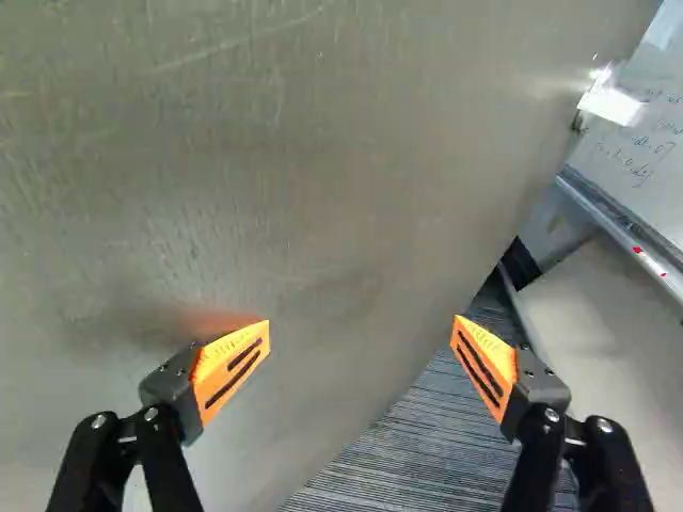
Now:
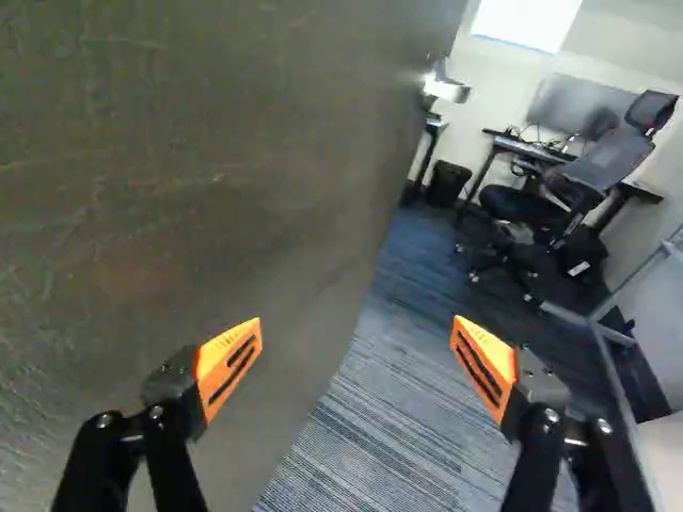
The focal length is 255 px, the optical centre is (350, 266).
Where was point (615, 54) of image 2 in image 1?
out of view
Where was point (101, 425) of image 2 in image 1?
on the gripper
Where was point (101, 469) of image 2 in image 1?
on the gripper
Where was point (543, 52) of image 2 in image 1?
out of view
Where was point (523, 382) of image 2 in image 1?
on the gripper
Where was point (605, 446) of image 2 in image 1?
on the gripper
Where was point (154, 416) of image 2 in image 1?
on the gripper
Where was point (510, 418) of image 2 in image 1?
on the gripper
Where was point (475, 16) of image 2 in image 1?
out of view
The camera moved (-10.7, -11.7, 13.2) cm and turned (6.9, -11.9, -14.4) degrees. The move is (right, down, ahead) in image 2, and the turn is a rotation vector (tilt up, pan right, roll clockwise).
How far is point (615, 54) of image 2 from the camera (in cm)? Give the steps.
Match in image 1: out of view, so can't triangulate
Depth by eye ≈ 175.6 cm
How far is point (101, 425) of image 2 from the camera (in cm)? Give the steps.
Match in image 1: it moves with the camera, so can't triangulate
Depth by eye ≈ 9.8 cm
